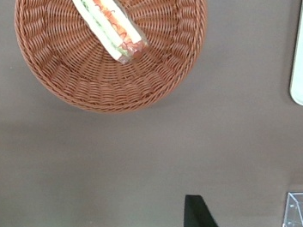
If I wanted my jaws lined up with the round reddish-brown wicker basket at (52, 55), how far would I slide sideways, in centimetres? 9 left
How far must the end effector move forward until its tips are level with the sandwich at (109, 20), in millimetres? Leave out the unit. 321
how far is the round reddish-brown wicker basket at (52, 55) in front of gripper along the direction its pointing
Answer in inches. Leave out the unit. 16
